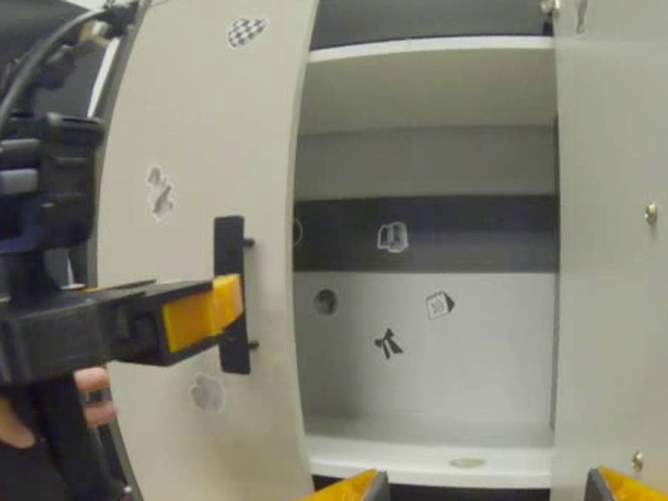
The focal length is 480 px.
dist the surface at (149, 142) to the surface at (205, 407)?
0.32 meters.
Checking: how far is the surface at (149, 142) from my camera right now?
0.47 meters.
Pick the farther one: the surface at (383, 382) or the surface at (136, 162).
The surface at (383, 382).
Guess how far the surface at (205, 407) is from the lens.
0.44 meters.
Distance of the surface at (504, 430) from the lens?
0.51 meters.
